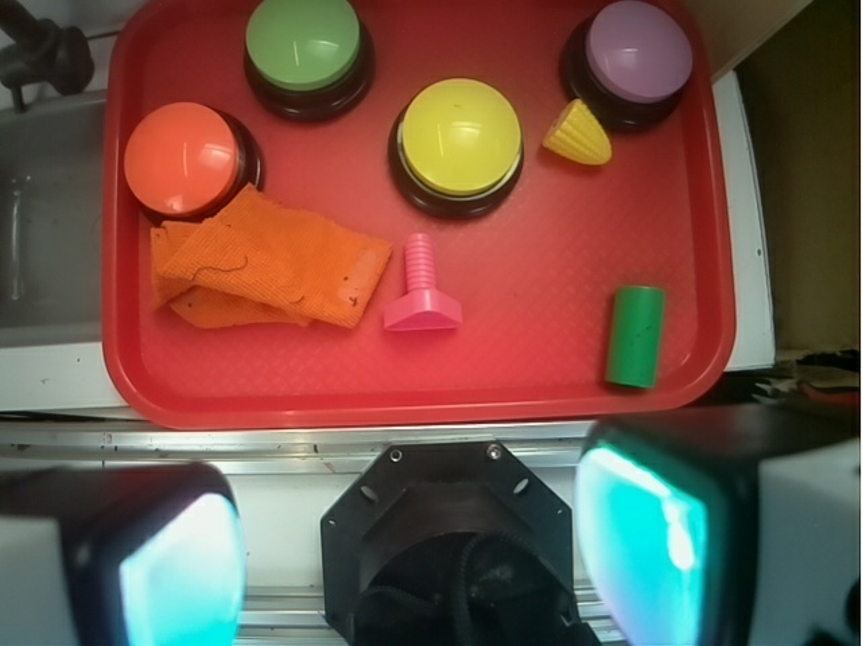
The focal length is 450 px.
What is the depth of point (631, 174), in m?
0.31
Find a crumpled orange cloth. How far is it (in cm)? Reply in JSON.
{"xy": [263, 273], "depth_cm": 27.6}
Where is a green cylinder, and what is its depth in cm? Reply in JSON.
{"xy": [633, 335], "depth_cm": 28.5}
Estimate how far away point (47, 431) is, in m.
0.31
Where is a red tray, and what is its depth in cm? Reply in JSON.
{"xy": [539, 365], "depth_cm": 30.6}
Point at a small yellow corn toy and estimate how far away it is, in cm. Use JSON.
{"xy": [578, 135], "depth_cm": 29.1}
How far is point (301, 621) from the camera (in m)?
0.29
